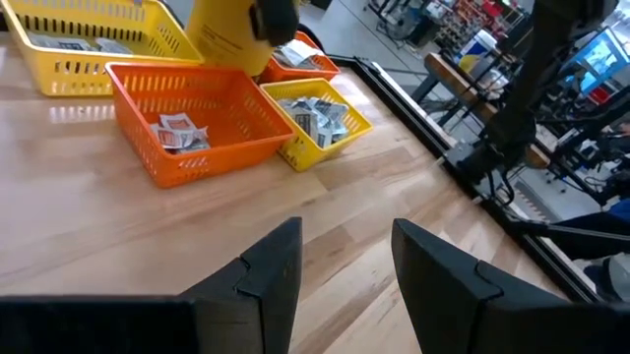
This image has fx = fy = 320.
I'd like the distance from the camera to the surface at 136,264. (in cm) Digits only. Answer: 23.2
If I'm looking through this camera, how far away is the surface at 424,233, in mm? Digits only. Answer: 89
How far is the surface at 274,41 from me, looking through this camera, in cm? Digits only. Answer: 25.4
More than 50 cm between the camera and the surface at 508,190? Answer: yes
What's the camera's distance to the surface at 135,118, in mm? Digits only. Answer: 253
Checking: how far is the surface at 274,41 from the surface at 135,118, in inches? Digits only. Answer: 5.0
